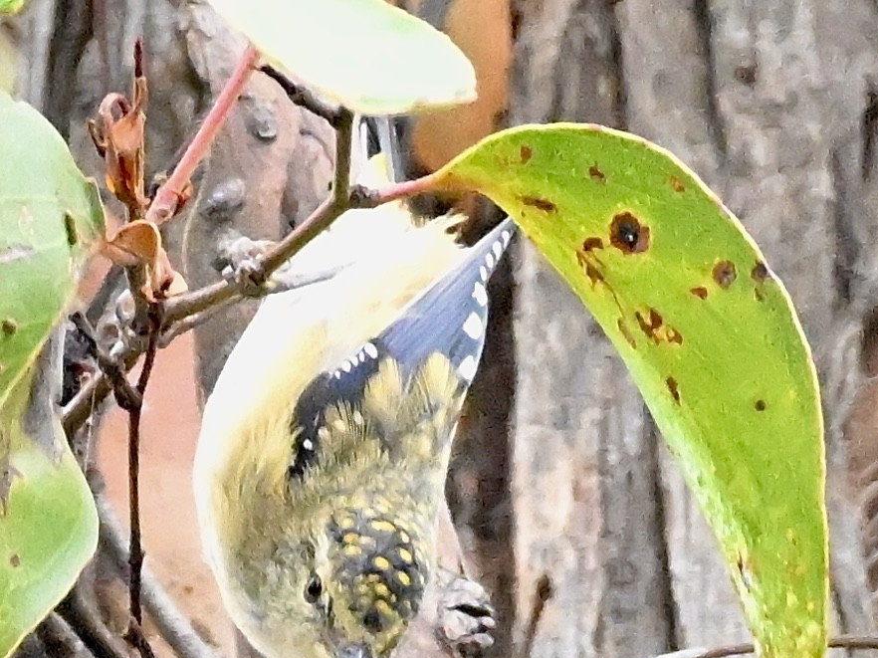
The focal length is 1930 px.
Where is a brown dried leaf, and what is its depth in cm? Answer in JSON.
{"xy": [123, 144], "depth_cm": 28.2}
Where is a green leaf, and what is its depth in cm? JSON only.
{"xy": [694, 368], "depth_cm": 28.5}
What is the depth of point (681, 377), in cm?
28.6
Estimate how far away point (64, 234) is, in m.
0.269
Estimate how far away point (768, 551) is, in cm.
28.3
